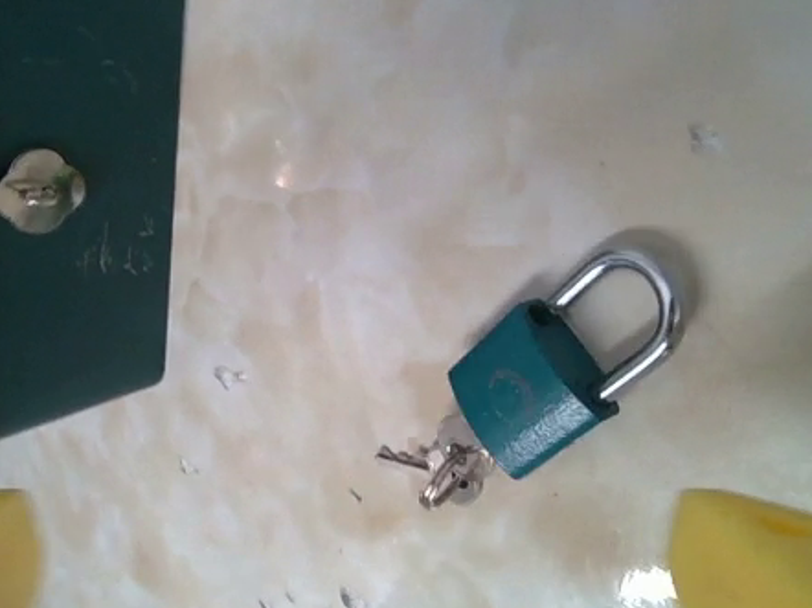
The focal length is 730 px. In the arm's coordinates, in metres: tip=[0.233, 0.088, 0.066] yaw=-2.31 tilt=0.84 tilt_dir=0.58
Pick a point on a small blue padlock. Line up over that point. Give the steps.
Small blue padlock: pixel (530, 388)
Going straight down, the gripper lands at: (548, 411)
Error right in the image ≈ -0.004 m
Error up in the image ≈ 0.003 m
Image right, in the arm's axes = (cos(yaw), sin(yaw)) = (cos(-2.31), sin(-2.31)) = (-0.674, -0.739)
Image up, in the arm's axes = (-sin(yaw), cos(yaw)) = (0.739, -0.674)
Move = error right × image right + error up × image up = -0.004 × (-0.674, -0.739) + 0.003 × (0.739, -0.674) = (0.005, 0.001) m
Goal = tip + move = (0.233, 0.088) + (0.005, 0.001) = (0.238, 0.089) m
Length of the move = √(0.005² + 0.001²) = 0.005 m
Lined up before the move (within 0.02 m)? 0.005 < 0.02, so yes
